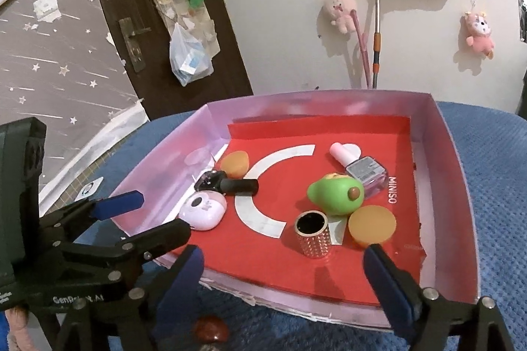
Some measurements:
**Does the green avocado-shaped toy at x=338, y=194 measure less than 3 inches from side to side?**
yes

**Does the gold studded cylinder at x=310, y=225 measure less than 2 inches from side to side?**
yes

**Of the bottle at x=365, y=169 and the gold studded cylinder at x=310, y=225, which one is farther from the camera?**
bottle

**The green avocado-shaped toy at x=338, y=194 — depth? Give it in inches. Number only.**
6.7

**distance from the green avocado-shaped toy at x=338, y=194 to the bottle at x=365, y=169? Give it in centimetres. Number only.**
5.3

